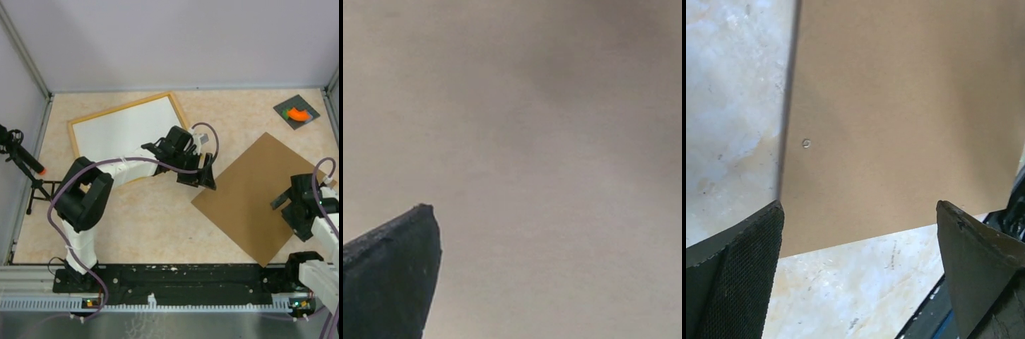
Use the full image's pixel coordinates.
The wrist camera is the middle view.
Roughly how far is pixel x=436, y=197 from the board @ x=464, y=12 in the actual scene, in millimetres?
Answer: The Euclidean distance from pixel x=436, y=197 to the board @ x=464, y=12 measures 71 mm.
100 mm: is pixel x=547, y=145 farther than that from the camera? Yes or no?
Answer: yes
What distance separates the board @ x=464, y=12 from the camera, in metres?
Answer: From the viewpoint of this photo, the board @ x=464, y=12 is 0.178 m away.
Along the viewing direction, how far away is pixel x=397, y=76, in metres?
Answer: In this image, the depth of pixel x=397, y=76 is roughly 0.199 m.
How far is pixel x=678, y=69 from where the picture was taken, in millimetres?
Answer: The distance between the lens and pixel x=678, y=69 is 158 mm.
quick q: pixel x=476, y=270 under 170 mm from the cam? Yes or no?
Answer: no
